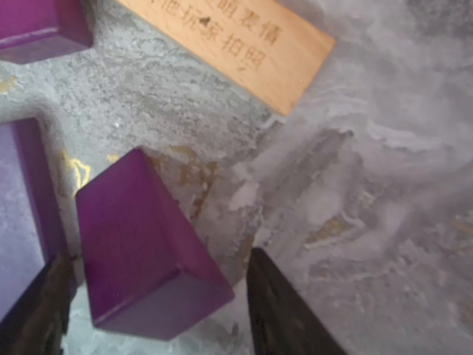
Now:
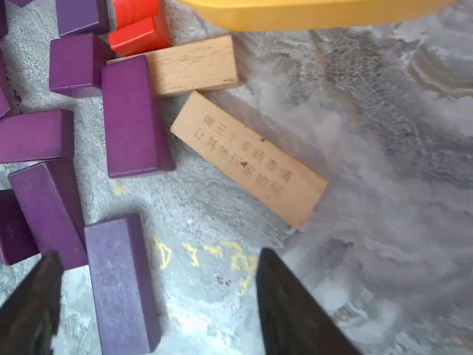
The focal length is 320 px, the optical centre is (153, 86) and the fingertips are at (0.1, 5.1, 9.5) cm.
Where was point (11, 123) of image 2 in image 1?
out of view
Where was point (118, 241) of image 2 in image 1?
out of view
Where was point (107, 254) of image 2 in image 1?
out of view
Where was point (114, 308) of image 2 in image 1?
out of view
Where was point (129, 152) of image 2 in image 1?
[5, 5]
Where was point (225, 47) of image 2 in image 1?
out of view
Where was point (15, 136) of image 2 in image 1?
out of view
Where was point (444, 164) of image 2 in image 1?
out of view
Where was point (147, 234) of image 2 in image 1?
[52, 148]
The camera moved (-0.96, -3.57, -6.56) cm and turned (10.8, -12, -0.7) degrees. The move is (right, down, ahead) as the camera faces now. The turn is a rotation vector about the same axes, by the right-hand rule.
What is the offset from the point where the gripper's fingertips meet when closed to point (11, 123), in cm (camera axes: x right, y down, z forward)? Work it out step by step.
Same point in image 1: out of view, so can't triangulate
Estimated depth ≈ 21.0 cm
Right of the camera ≈ -9.4 cm
Down from the camera ≈ 2.2 cm
Offset = (right, down, depth) − fingertips = (-9.4, 2.2, 21.0) − (0.1, 5.1, 9.5) = (-9.5, -2.9, 11.5) cm
Between the fingers? no
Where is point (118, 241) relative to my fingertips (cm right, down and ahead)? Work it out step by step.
Same point in image 1: out of view, so can't triangulate
Estimated depth ≈ 17.3 cm
Right of the camera ≈ -1.9 cm
Down from the camera ≈ 7.8 cm
Offset = (right, down, depth) − fingertips = (-1.9, 7.8, 17.3) − (0.1, 5.1, 9.5) = (-2.0, 2.7, 7.8) cm
Between the fingers? no
